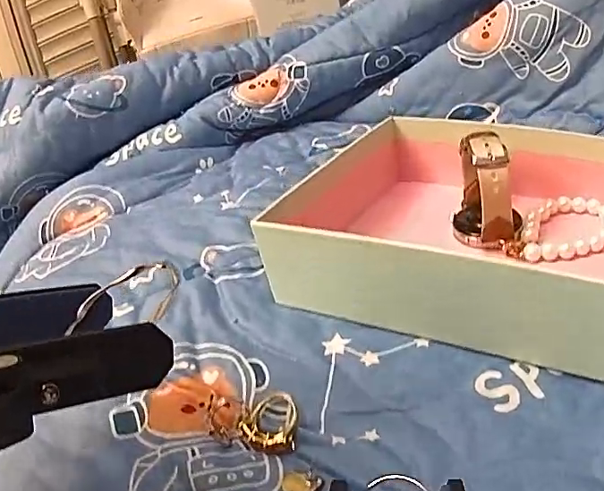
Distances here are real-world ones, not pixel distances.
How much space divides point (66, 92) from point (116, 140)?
7.0 cm

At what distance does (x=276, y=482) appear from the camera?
0.622 ft

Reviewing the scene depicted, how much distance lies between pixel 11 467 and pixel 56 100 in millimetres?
341

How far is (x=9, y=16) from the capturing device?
53.35 inches

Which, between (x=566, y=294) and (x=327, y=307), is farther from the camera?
(x=327, y=307)

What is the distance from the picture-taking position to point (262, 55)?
0.503m

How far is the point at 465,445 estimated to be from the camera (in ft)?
0.605

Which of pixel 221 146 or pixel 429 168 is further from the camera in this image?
pixel 221 146

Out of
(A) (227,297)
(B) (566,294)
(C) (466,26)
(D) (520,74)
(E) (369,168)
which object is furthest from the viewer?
(C) (466,26)

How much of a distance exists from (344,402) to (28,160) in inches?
14.89

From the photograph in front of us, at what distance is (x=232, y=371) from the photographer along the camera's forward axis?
248mm

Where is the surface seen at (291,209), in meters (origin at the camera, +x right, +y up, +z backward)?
(-0.006, 0.019, -0.290)

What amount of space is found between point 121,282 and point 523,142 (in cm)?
26.2

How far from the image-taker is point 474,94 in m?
0.427

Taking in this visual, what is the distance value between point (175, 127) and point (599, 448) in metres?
0.412

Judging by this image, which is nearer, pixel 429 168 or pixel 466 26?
pixel 429 168

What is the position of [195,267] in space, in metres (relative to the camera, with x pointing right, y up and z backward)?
(-0.065, -0.012, -0.333)

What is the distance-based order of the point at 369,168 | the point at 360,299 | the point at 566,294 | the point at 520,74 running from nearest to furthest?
the point at 566,294, the point at 360,299, the point at 369,168, the point at 520,74

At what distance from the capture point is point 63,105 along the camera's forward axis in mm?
451

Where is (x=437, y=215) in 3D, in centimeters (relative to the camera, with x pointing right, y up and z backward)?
(8.2, 2.0, -33.1)

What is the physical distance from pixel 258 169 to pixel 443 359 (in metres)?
0.247

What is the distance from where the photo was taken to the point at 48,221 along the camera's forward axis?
41.9 centimetres

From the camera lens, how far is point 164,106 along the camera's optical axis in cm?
48.3
